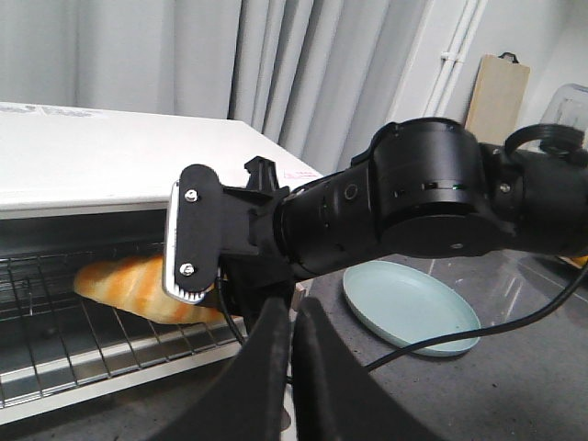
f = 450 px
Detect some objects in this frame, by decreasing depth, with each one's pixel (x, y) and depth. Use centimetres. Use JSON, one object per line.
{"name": "light blue plate", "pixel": [402, 305], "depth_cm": 63.0}
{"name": "orange bread", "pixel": [132, 284], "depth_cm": 40.1}
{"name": "white toaster oven", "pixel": [79, 187], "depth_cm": 32.7}

